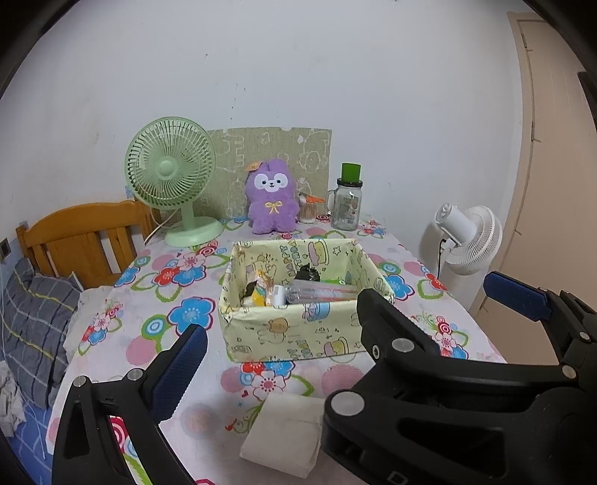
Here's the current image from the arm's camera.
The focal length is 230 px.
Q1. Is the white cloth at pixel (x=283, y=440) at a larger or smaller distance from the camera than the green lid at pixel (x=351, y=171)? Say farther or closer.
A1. Closer.

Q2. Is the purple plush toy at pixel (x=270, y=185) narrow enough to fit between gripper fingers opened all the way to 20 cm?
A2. Yes.

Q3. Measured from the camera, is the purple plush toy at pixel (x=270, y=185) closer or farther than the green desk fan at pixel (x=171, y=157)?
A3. Farther.

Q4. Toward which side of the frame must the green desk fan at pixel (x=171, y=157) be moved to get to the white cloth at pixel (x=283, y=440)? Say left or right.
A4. Right.

